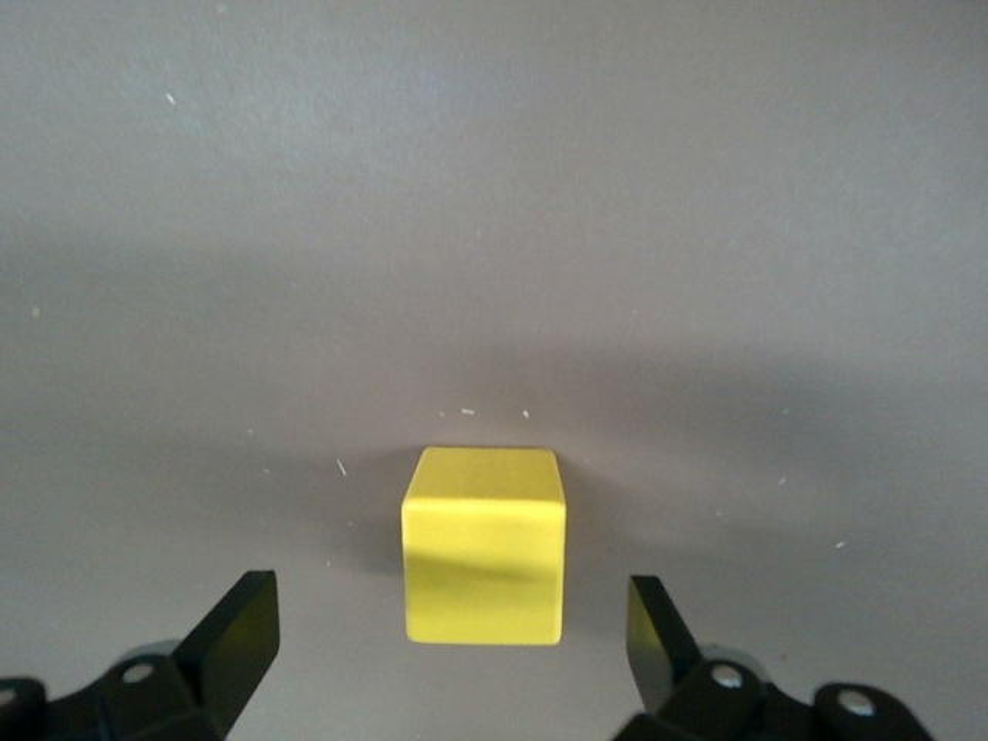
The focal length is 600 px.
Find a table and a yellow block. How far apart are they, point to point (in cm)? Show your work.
Table: pixel (494, 201), depth ≈ 20.5 cm
Yellow block: pixel (480, 545), depth ≈ 17.9 cm
Difference across the image ≈ 11.1 cm
Depth difference = 20.5 - 17.9 = 2.6 cm
Total distance = sqrt(difference across the image^2 + depth difference^2) = sqrt(11.1^2 + 2.6^2) = 11.4 cm
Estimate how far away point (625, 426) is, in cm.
22.0
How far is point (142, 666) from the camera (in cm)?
10.8
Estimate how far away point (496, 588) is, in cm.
18.1
